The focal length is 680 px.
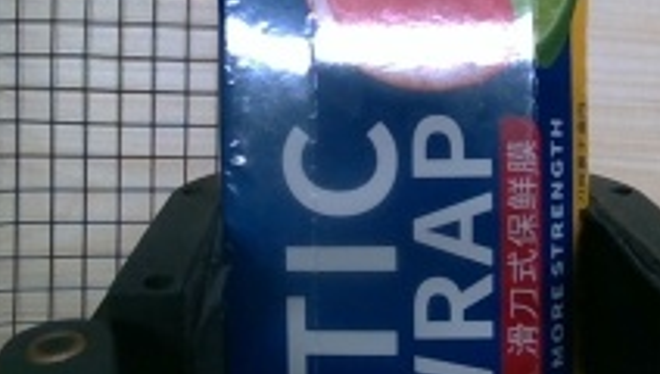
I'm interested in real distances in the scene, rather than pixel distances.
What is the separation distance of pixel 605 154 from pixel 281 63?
0.248m

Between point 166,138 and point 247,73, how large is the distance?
201 mm

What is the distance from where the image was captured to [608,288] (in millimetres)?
79

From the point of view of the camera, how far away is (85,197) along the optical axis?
10.38 inches

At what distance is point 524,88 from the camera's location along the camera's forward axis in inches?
2.86

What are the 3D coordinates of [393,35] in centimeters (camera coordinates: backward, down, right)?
(-7.2, -1.6, 0.7)

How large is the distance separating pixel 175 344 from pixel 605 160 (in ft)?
0.849

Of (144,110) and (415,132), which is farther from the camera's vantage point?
(144,110)

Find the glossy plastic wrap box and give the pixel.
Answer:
[400,275]

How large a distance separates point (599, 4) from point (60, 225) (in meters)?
0.239

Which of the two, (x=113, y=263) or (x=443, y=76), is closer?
(x=443, y=76)

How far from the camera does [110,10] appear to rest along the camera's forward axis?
261mm

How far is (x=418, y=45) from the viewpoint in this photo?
0.072m

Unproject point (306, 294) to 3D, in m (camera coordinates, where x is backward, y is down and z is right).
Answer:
(-0.072, 0.011, -0.002)

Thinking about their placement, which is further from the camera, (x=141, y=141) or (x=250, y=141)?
(x=141, y=141)

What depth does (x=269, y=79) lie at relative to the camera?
73 millimetres

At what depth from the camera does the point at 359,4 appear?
72mm

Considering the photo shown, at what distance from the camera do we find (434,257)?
0.235ft
